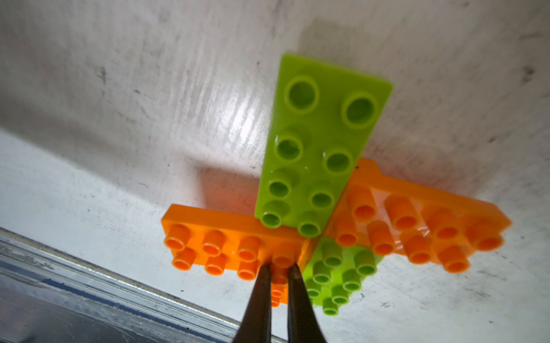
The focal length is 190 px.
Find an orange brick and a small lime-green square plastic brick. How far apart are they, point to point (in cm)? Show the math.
Orange brick: pixel (220, 241), depth: about 8.6 cm
Small lime-green square plastic brick: pixel (339, 267), depth: about 8.6 cm
Difference across the image: about 5.4 cm
Depth difference = 8.6 - 8.6 = 0.0 cm
Straight-line distance = sqrt(difference across the image^2 + depth difference^2) = sqrt(5.4^2 + 0.0^2) = 5.4 cm
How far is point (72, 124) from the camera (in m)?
0.09
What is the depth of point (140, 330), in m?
0.25
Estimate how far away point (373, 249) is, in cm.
7.5
